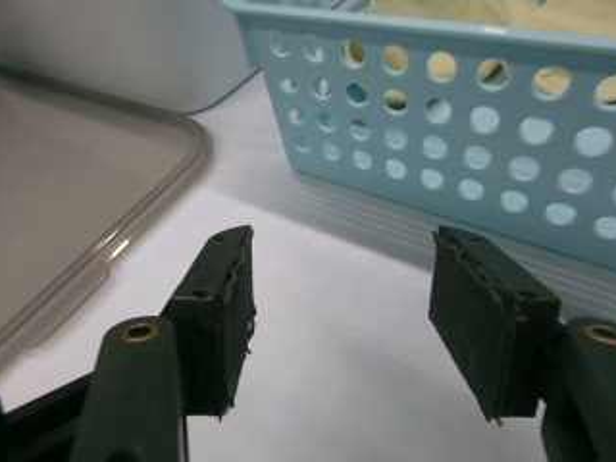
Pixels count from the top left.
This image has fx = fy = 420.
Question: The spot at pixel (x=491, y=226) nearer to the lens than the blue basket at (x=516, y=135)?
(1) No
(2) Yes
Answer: 1

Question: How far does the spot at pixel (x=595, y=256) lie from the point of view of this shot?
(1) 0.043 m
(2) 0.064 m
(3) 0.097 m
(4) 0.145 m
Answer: 4

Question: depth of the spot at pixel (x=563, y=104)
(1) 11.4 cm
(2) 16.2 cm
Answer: 1

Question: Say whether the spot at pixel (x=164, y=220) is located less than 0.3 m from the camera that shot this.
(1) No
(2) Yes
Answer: 2

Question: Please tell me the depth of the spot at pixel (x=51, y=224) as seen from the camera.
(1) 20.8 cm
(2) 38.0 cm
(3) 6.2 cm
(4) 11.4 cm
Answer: 1

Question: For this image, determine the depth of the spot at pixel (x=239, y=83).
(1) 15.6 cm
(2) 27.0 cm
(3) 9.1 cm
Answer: 2

